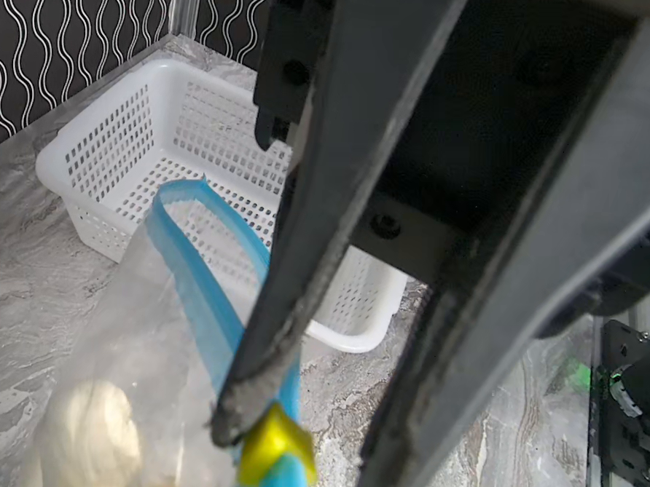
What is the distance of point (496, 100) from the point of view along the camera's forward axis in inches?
4.36

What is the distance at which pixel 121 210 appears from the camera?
0.54m

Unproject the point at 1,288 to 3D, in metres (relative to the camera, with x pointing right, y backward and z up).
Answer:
(-0.319, -0.420, -0.041)

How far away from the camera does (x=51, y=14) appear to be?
57.7 cm

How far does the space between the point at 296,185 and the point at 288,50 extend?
6.3cm

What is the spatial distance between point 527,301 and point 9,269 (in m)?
0.50

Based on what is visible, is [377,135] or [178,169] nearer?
[377,135]

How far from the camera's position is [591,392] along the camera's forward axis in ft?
2.08

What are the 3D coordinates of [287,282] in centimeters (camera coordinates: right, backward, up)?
(-0.6, -7.2, -0.5)

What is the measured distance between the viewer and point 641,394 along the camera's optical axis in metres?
0.60

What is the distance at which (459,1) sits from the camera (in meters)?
0.10

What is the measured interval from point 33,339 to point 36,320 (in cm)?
2.1

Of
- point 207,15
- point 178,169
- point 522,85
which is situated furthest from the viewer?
point 207,15

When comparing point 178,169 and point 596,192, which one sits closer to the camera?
point 596,192

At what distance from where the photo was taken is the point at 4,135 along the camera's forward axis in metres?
0.57

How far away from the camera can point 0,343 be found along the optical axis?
0.39 meters

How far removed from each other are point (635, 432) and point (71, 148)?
629 mm

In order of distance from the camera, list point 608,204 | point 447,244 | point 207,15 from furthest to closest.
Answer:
point 207,15, point 447,244, point 608,204

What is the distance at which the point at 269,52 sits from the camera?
0.13 m

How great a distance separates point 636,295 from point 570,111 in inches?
2.58

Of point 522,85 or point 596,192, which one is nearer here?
point 596,192

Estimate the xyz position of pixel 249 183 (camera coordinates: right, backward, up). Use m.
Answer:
(-0.100, -0.633, 0.073)
